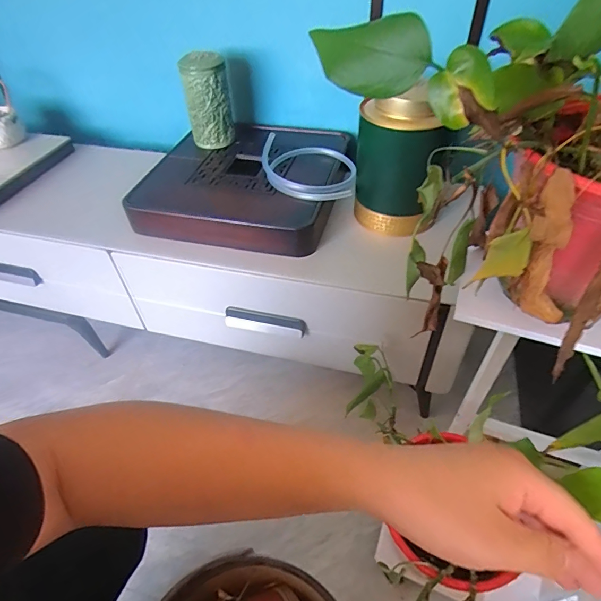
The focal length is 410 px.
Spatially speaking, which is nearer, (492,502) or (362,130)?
(492,502)

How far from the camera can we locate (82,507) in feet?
0.91

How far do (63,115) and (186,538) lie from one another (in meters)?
1.14

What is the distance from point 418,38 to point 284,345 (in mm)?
576

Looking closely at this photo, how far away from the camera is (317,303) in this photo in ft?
2.25

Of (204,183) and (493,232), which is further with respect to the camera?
(204,183)

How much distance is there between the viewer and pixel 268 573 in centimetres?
49.8

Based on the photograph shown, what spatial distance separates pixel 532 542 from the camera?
0.23m

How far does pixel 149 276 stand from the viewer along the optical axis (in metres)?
0.77

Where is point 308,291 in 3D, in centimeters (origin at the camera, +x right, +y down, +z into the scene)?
(1.3, -1.4, 67.3)

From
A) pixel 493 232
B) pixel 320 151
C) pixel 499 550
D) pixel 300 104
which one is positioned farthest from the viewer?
pixel 300 104

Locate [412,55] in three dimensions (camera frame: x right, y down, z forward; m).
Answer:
(0.075, -0.165, 0.277)

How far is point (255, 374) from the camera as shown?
1.07 m

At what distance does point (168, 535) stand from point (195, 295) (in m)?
0.45

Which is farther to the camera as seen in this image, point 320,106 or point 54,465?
point 320,106

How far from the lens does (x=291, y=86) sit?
898mm

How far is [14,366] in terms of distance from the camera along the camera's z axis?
3.851 feet

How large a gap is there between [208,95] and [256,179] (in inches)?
7.26

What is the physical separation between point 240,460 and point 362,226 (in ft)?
1.74

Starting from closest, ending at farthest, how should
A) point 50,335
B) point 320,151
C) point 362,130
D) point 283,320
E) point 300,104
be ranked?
point 362,130 < point 283,320 < point 320,151 < point 300,104 < point 50,335

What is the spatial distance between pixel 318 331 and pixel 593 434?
45.8 centimetres

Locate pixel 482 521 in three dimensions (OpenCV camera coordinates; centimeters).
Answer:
(10.2, 12.4, 23.1)

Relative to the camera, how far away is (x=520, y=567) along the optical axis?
0.734ft
